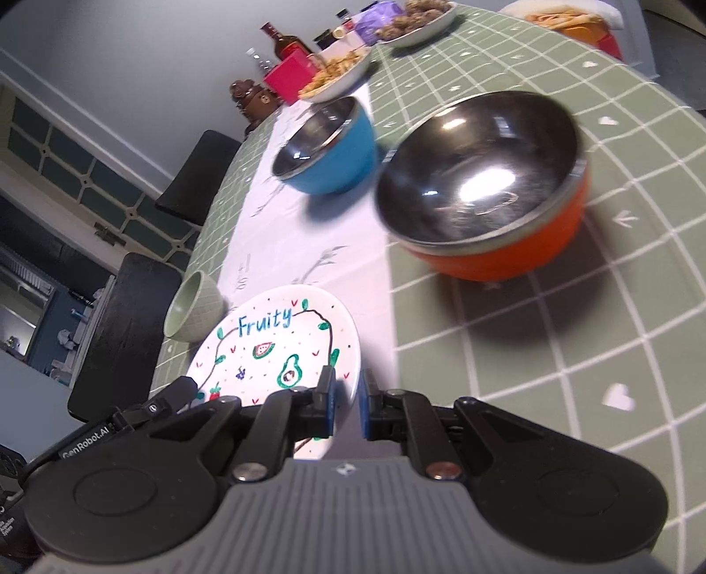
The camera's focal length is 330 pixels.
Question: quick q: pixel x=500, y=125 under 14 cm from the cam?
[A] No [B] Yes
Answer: A

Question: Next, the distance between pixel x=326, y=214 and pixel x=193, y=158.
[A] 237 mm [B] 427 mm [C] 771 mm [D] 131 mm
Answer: C

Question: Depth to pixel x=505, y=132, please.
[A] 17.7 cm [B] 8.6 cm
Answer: A

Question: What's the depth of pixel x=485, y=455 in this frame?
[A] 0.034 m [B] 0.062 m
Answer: B

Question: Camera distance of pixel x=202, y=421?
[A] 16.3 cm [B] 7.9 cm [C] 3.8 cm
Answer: B

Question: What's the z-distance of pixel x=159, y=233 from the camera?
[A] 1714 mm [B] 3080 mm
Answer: A

